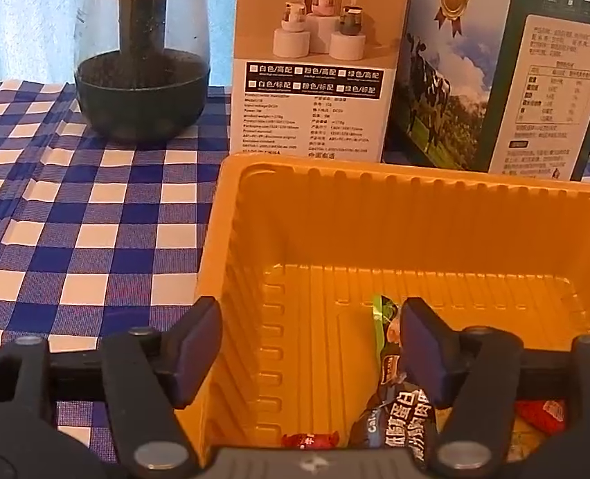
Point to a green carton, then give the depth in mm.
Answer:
(548,75), 329 mm

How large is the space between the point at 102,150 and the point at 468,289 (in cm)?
31.9

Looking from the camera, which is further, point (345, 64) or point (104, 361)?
point (345, 64)

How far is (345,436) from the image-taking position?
0.238 m

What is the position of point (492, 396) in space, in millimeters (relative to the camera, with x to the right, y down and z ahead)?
(31, 26, 76)

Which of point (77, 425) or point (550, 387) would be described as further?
point (77, 425)

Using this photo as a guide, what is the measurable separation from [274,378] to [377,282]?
0.320ft

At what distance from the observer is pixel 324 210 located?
308 millimetres

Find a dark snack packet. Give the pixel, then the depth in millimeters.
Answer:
(400,409), 229 millimeters

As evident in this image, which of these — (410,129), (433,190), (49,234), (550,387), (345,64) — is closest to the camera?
(550,387)

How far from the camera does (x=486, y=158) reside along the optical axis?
36.4 cm

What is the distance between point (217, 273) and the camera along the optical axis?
22.7 centimetres

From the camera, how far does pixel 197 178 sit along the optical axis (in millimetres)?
406

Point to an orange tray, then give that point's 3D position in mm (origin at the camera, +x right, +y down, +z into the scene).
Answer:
(466,201), at (106, -22, 306)

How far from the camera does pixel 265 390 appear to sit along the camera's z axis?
25.5 cm

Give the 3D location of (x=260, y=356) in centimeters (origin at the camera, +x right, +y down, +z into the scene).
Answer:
(-1.9, 6.2, 26.9)

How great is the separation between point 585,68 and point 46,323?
1.334ft

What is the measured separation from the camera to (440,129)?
1.313ft

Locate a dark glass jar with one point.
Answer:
(142, 49)

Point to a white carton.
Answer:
[321,49]

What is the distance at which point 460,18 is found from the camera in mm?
346

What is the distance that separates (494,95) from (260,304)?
0.212 m
